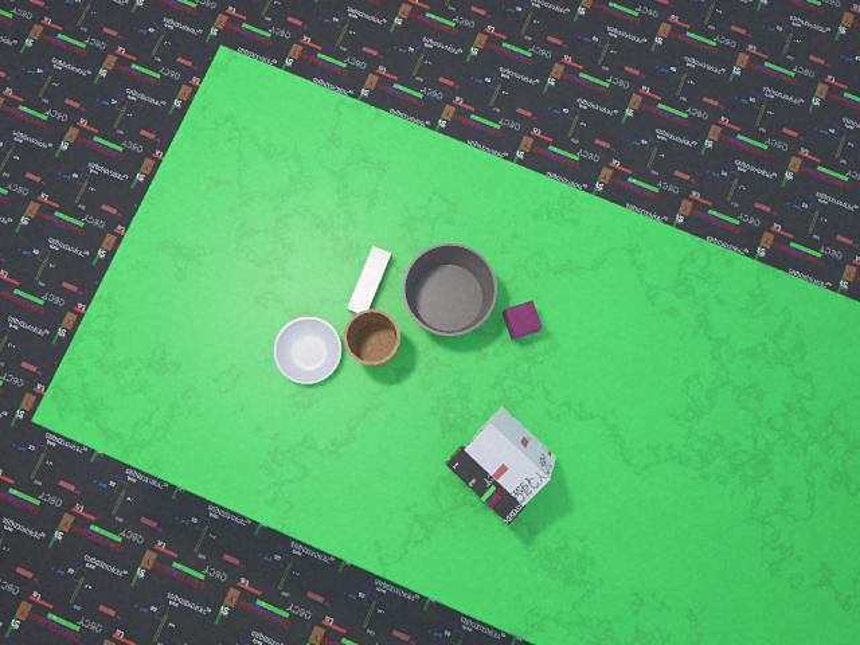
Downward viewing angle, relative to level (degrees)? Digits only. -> 81
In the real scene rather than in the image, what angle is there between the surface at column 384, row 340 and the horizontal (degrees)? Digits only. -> 0
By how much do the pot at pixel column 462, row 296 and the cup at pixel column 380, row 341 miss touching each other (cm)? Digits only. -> 2.2
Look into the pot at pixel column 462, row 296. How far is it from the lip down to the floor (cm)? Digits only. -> 6.3
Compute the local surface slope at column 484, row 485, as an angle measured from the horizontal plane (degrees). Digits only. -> 0
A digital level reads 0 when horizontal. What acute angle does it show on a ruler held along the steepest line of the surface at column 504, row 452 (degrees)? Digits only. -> 21
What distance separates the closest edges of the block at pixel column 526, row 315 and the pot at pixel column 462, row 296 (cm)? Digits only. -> 1.8
